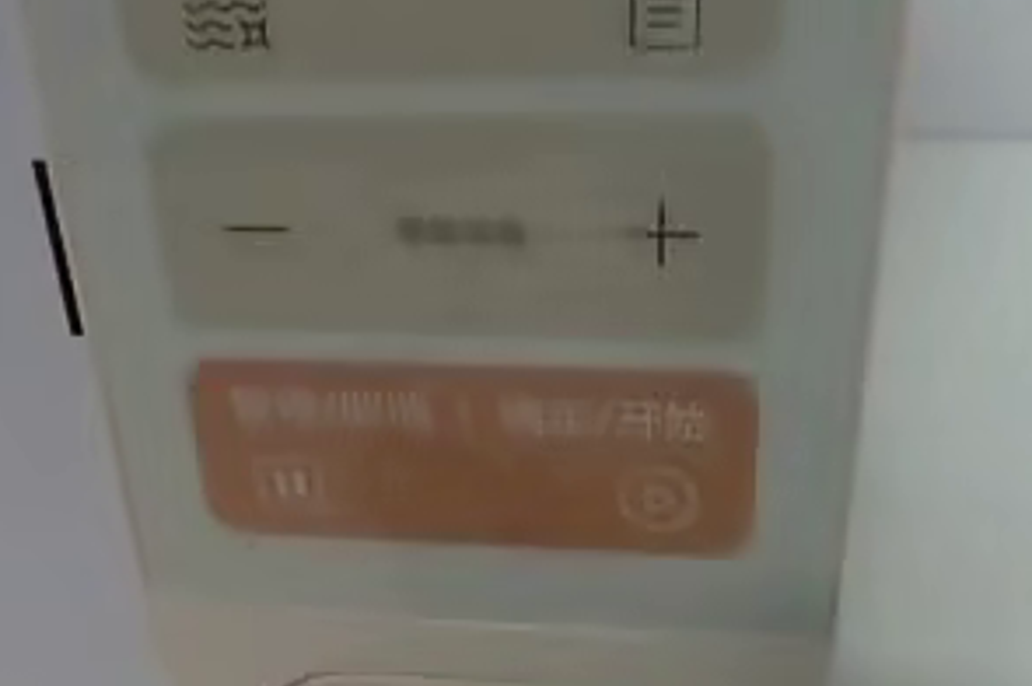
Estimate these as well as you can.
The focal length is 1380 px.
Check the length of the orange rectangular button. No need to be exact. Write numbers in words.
Sixty-one millimetres.

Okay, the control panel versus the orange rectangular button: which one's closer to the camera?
The control panel.

